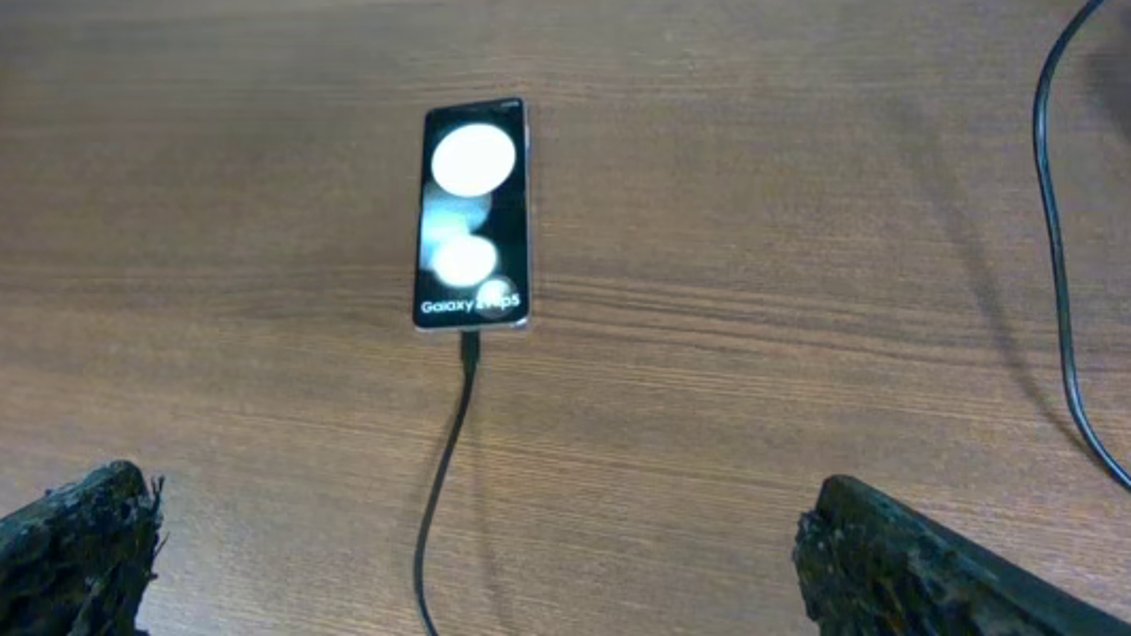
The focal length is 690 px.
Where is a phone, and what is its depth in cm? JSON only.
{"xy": [475, 154], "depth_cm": 46.3}
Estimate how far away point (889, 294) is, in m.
0.368
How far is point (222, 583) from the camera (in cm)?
37.2
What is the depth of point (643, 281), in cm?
40.2
